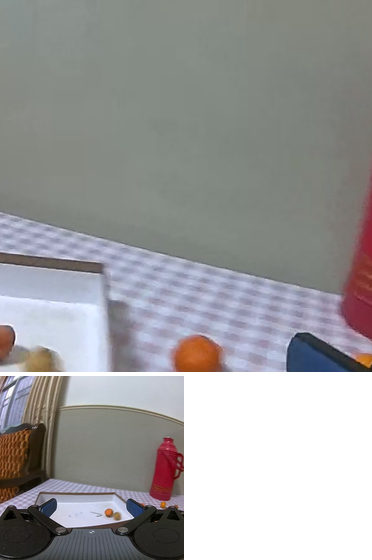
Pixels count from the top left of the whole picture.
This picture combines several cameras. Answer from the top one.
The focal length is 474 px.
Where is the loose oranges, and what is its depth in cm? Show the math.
Pixel: (196, 360)
Edges: (171, 361), (223, 361)
Apparent size = 223 - 171 = 52 px
Real size ≈ 4.0 cm
Distance from the camera = focal length × real size / apparent size = 474 × 4.0 / 52 = 36.5 cm
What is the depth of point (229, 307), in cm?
50.1
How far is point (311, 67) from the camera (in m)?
0.55
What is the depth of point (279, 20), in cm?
55.5
